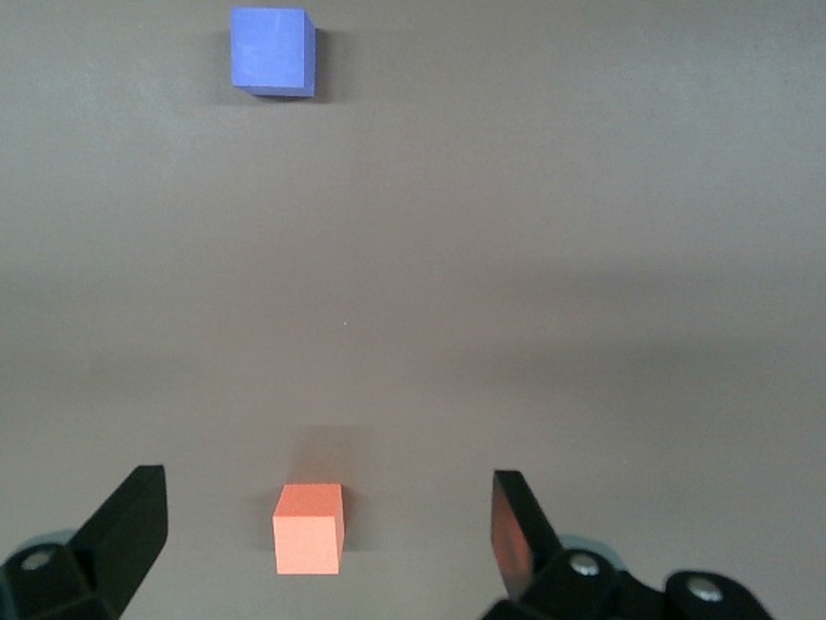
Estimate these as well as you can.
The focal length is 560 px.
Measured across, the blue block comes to 7 centimeters.
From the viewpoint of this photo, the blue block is 44 centimeters away.
